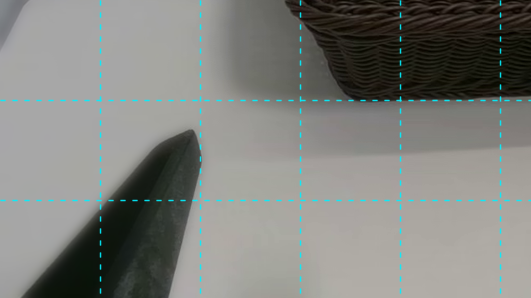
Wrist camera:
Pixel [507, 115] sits three hundred fifty-two millimetres from the camera.
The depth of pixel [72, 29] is four hundred sixty-eight millimetres.
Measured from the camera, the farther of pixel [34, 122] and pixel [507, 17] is pixel [34, 122].
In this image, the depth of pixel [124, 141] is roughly three hundred seventy-eight millimetres.
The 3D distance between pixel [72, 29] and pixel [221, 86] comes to one hundred fifty-one millimetres.
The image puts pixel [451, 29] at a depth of two hundred seventy-eight millimetres.
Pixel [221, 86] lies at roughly four hundred four millimetres from the camera.
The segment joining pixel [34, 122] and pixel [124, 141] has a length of seventy-one millimetres.
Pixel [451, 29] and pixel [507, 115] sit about one hundred eleven millimetres from each other.
